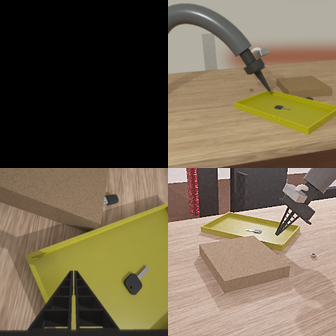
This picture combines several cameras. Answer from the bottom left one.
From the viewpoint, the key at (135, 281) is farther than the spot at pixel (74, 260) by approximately 1.1 inches.
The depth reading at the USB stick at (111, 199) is 8.4 inches.
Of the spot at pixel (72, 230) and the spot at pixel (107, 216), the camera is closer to the spot at pixel (72, 230).
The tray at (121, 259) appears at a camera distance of 8.0 inches.
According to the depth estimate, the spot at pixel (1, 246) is 5.5 inches from the camera.
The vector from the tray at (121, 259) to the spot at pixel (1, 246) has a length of 6.7 inches.
